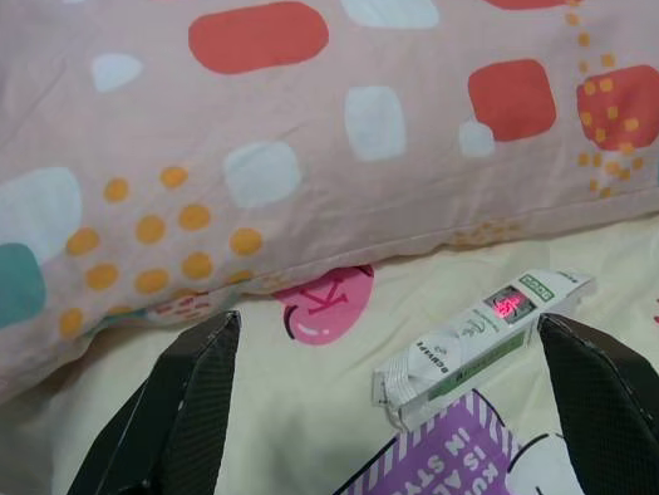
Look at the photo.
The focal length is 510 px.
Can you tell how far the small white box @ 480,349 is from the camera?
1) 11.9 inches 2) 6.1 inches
1
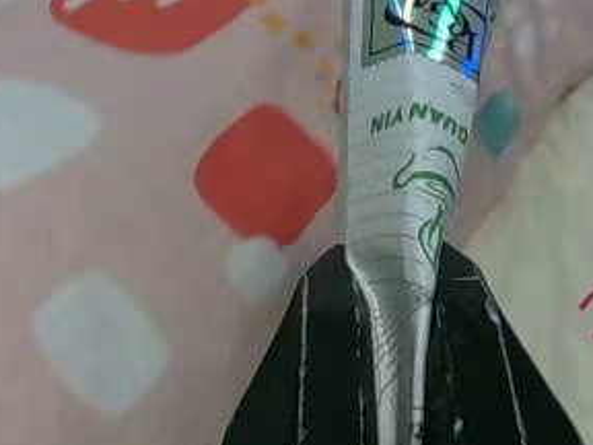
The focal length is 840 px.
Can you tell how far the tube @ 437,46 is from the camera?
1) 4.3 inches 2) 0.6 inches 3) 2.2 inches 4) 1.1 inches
1
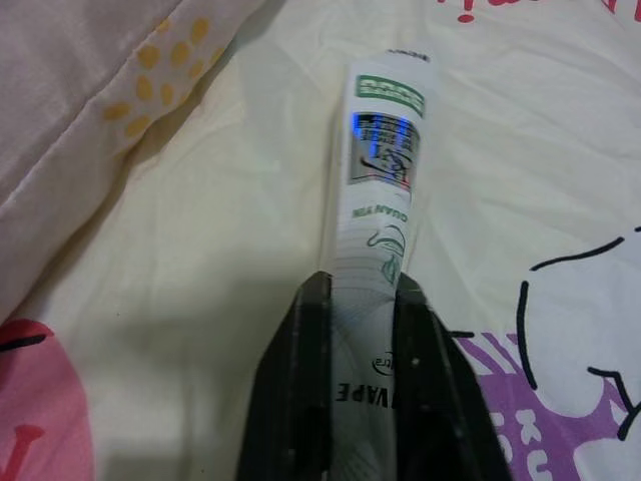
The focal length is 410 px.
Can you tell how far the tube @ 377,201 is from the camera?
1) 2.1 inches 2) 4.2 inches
2
